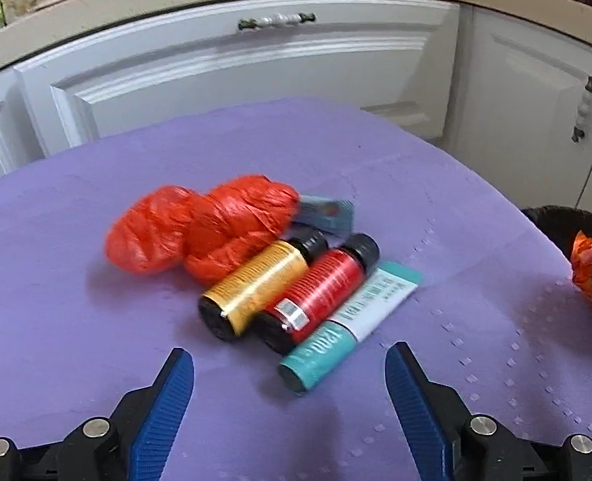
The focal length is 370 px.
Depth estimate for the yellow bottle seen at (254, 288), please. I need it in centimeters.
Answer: 15.5 centimeters.
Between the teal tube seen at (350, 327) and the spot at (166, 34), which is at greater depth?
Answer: The spot at (166, 34).
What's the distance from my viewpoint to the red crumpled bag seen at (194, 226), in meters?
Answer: 0.170 meters.
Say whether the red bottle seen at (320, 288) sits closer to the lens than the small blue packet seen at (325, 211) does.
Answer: Yes.
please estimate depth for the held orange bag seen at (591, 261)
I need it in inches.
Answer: 5.1 inches.
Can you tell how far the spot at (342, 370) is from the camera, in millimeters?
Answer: 145 millimeters.
